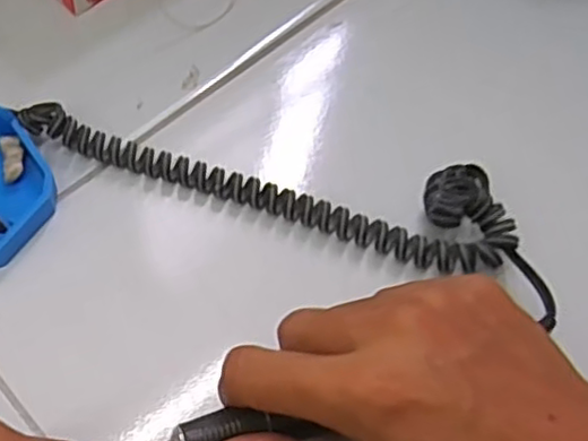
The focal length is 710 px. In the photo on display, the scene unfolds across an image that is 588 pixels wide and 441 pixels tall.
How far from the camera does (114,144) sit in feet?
1.171

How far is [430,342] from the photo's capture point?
0.254 metres

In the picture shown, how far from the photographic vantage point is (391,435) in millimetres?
240

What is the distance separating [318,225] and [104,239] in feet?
0.345

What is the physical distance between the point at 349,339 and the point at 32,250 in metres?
0.167

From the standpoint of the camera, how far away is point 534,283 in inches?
13.82

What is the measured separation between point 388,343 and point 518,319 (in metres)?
0.056

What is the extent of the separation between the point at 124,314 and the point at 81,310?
2.1 centimetres

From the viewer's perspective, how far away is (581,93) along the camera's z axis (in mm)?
483

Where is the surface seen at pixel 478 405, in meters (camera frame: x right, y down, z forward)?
(0.059, 0.061, 0.246)

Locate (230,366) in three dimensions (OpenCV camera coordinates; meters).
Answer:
(-0.024, 0.055, 0.263)

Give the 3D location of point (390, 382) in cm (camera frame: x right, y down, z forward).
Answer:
(3.0, 5.4, 24.2)

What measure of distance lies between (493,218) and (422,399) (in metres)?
0.139

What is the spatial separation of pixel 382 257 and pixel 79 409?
161 millimetres

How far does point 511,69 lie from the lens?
50.0cm

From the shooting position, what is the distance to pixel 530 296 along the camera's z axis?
0.351 metres

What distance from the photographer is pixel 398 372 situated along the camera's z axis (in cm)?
24.5

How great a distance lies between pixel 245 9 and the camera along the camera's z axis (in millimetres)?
422
